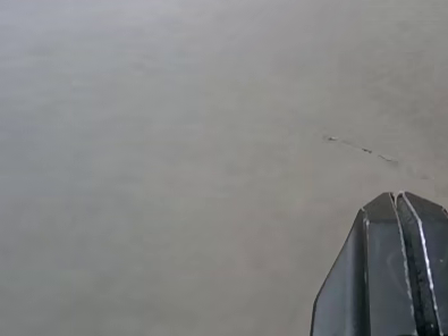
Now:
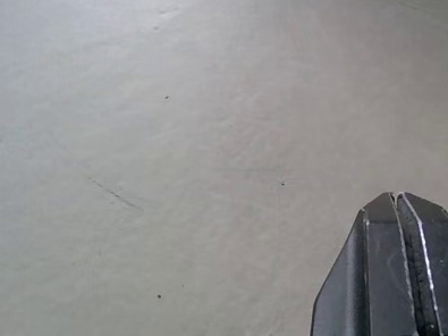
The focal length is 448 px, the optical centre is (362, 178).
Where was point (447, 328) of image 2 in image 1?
on the gripper
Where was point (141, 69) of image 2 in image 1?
out of view
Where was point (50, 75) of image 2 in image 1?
out of view
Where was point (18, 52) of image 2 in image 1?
out of view
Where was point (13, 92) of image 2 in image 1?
out of view
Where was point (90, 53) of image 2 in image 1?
out of view
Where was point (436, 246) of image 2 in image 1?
on the gripper
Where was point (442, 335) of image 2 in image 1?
on the gripper
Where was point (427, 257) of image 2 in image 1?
on the gripper
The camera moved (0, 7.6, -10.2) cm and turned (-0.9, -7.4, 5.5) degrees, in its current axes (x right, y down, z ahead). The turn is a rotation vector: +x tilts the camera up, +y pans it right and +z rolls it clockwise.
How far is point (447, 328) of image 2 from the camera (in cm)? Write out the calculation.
Same point in image 1: it moves with the camera, so can't triangulate
Depth ≈ 6.1 cm
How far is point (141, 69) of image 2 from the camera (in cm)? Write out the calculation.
Same point in image 1: out of view, so can't triangulate
Depth ≈ 17.9 cm
